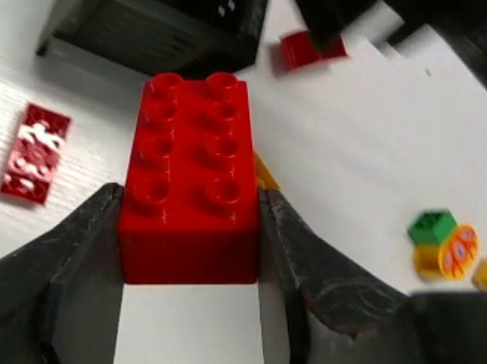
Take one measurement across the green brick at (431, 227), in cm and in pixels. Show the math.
Physical size ≈ 4.3 cm
Endpoints: (412, 240), (450, 215)
Size in the image = √((450 - 412)² + (240 - 215)²) = 45 px
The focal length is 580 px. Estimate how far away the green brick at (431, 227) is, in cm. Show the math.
Distance = focal length · physical size / size in the image = 580 · 4.3 / 45 = 55.4 cm
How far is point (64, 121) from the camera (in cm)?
39.5
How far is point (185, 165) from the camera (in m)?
0.143
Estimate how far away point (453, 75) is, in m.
0.632
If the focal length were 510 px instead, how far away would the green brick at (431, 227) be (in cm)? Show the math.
Distance = focal length · physical size / size in the image = 510 · 4.3 / 45 = 48.7 cm
